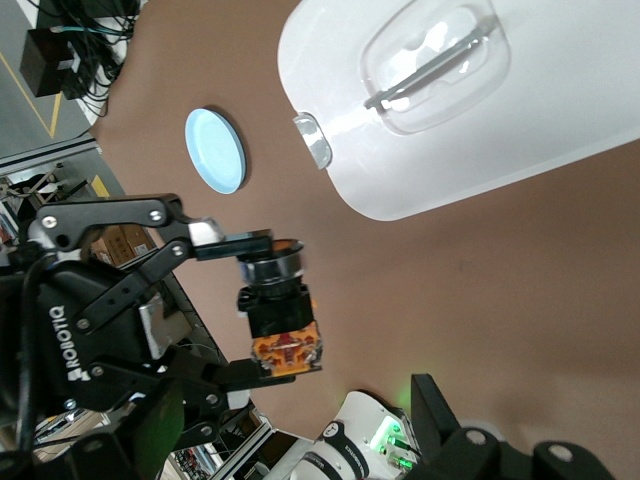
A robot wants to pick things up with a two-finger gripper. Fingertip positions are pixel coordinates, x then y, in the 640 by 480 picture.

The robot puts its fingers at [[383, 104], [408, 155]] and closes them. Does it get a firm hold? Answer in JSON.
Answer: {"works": false, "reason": "finger_hits_object"}

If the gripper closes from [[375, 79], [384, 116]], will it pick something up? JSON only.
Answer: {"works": true}

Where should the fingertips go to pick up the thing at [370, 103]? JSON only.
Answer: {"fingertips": [[377, 79], [389, 113]]}

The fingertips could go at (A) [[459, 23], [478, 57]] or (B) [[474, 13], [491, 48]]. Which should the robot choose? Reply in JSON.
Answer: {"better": "A", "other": "misses"}

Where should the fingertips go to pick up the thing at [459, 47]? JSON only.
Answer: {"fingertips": [[454, 28], [470, 61]]}

